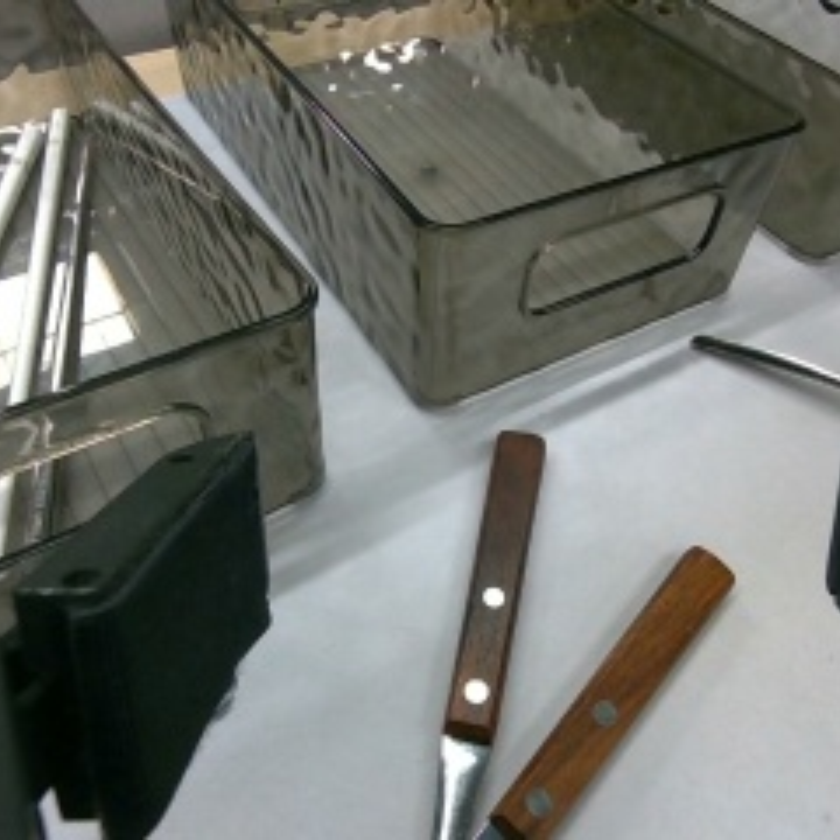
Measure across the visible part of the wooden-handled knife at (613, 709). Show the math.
True size: about 1.4 cm
Opposite edges: (586, 690), (631, 723)
Apparent size = sqrt((631 - 586)^2 + (723 - 690)^2) = 56 px
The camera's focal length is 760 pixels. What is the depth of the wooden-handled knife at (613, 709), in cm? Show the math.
Distance from the camera = focal length * true size / apparent size = 760 * 1.4 / 56 = 19.0 cm
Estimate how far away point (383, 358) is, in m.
0.272
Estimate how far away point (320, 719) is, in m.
0.192
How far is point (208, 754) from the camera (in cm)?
18.4
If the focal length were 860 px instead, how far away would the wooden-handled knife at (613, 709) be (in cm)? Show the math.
Distance from the camera = focal length * true size / apparent size = 860 * 1.4 / 56 = 21.5 cm
